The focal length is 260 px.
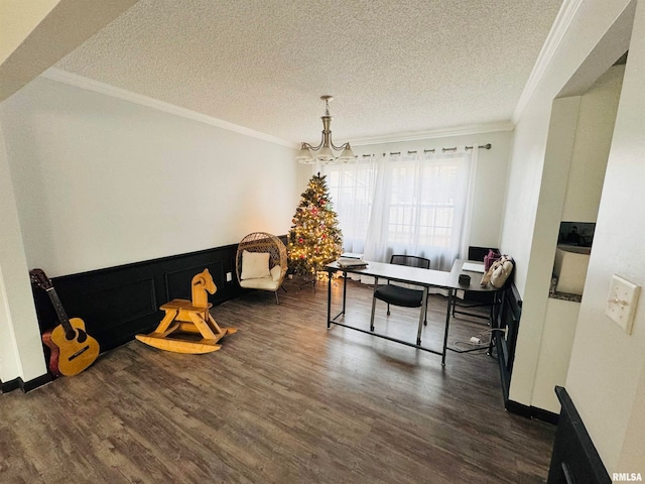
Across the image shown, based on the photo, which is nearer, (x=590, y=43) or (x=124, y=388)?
(x=590, y=43)

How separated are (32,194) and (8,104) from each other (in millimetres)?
664

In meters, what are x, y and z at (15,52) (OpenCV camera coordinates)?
(-1.22, -0.75, 1.04)

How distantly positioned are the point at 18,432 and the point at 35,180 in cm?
181

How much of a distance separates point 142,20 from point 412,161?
369 cm

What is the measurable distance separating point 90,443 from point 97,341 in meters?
1.16

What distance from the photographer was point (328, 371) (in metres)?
2.36

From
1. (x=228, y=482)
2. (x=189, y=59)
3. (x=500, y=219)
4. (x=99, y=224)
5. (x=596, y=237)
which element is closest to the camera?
(x=596, y=237)

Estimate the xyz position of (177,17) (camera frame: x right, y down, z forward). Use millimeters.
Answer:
(-837, -1298, 1514)

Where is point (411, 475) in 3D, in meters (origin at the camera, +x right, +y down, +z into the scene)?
(0.50, 1.31, 1.47)

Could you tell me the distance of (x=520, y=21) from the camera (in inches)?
59.7

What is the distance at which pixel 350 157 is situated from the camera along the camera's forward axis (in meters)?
3.03

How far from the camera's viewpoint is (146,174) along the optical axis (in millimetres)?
2820

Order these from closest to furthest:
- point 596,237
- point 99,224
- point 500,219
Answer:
1. point 596,237
2. point 99,224
3. point 500,219

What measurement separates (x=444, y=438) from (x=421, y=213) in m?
3.19

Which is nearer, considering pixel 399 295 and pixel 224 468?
pixel 224 468

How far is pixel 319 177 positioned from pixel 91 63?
298cm

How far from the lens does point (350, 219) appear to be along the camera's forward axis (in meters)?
4.92

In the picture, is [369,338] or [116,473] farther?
[369,338]

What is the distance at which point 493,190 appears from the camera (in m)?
3.76

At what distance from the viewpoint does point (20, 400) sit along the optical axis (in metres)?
1.94

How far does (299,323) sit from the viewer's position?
10.7ft

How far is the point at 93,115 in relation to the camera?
2406 millimetres
